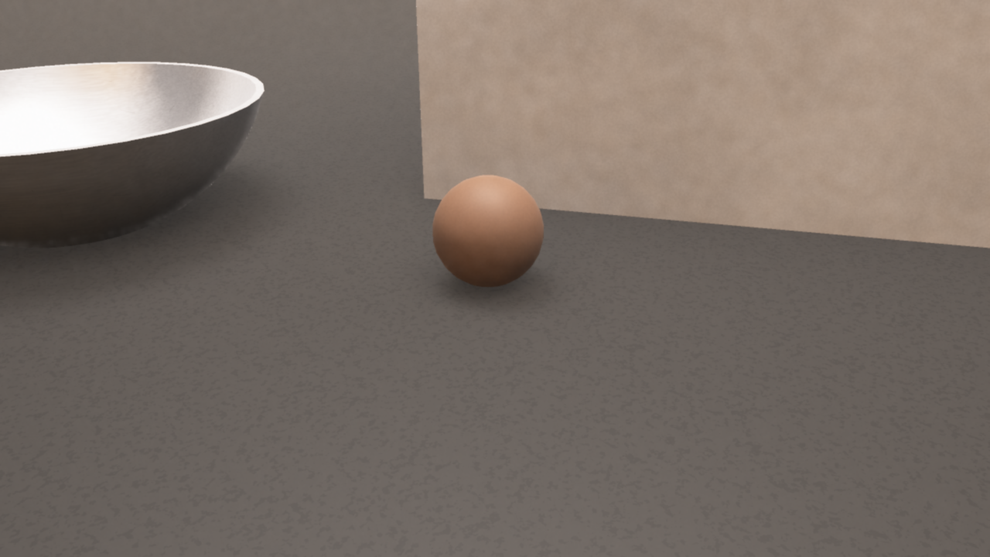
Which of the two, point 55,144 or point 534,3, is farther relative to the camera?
point 55,144

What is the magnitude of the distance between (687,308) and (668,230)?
6.6 centimetres

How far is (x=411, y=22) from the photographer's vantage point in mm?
845

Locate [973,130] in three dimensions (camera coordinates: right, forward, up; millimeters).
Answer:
(169, 284, 52)

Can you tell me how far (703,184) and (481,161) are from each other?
0.090 m

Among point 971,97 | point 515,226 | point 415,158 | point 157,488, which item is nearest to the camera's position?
point 157,488

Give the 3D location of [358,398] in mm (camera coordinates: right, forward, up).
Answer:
(-36, 210, -31)

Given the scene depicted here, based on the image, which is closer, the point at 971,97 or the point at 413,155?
the point at 971,97

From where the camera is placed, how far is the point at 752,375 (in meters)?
0.220

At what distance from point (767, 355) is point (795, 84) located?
11.6 centimetres

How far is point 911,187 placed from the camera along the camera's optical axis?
29.7cm

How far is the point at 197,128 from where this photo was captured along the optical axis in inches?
10.96

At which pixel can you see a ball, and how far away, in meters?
(488, 230), 0.247 meters

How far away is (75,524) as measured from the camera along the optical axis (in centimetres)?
16.8

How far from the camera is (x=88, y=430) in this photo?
198 mm

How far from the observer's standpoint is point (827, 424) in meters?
0.199

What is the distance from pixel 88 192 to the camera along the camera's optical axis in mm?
265

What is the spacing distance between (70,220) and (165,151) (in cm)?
4.1
